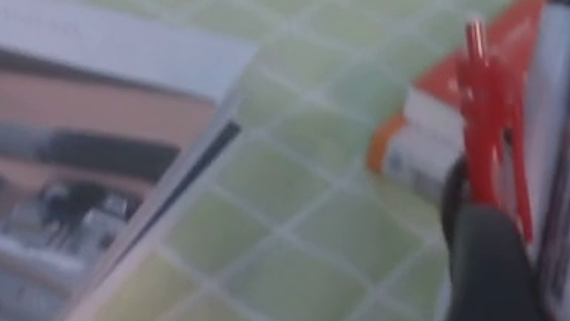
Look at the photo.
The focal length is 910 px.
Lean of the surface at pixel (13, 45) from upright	88°
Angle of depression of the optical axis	40°
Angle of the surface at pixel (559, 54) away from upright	18°
